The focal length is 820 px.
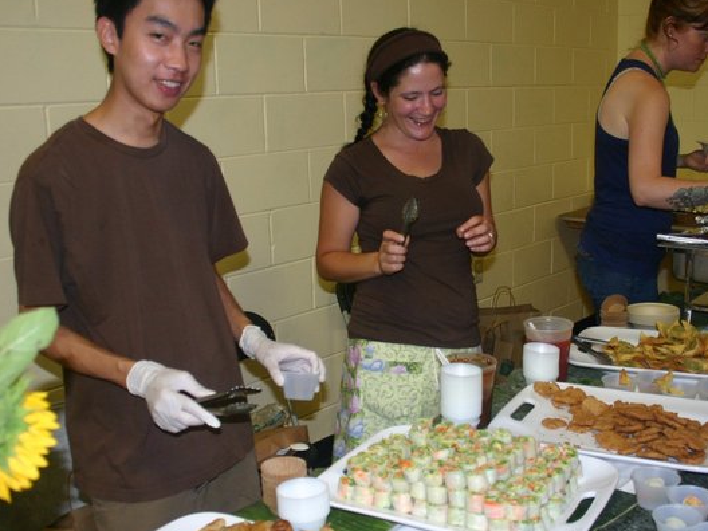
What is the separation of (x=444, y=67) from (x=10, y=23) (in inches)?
49.1

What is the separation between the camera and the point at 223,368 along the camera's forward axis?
194 cm

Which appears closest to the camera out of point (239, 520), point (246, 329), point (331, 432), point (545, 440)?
point (239, 520)

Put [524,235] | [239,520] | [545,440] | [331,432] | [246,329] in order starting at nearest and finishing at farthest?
1. [239,520]
2. [545,440]
3. [246,329]
4. [331,432]
5. [524,235]

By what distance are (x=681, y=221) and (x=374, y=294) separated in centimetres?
192

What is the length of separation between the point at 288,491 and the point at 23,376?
2.23 ft

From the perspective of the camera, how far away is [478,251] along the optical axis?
7.78ft

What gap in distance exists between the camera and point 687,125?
16.5 ft

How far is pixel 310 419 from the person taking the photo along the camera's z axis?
11.4 ft

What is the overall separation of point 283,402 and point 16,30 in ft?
5.35

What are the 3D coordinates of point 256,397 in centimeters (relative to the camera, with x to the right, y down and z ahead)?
(-39, 53, 331)

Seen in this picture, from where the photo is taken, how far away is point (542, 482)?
4.59ft

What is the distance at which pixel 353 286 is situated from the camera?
333cm

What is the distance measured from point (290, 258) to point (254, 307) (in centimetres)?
26

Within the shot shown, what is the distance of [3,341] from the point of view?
73cm

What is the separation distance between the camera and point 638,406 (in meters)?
1.80

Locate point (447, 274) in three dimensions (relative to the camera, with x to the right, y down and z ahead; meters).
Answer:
(0.28, 0.03, 2.43)

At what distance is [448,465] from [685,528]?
405 millimetres

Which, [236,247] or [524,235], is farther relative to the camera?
[524,235]

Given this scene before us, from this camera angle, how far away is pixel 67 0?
2.51m

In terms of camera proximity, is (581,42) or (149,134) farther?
(581,42)

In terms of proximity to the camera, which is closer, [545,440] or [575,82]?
[545,440]

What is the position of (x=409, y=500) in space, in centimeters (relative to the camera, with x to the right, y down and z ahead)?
(10, 41, 142)
